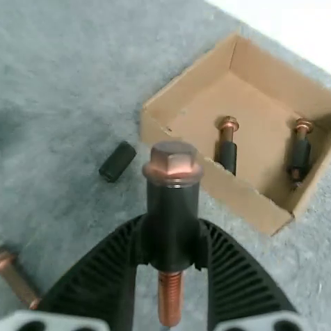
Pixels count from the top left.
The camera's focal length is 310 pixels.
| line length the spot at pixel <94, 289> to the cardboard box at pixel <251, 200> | 178 millimetres. |
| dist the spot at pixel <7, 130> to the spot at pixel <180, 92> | 163 millimetres. |
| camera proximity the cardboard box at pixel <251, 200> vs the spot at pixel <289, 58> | The cardboard box at pixel <251, 200>. |
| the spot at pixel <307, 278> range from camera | 250 millimetres. |
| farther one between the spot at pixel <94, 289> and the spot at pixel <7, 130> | The spot at pixel <7, 130>. |
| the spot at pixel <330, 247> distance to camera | 265 millimetres. |
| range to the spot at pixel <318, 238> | 269 millimetres. |
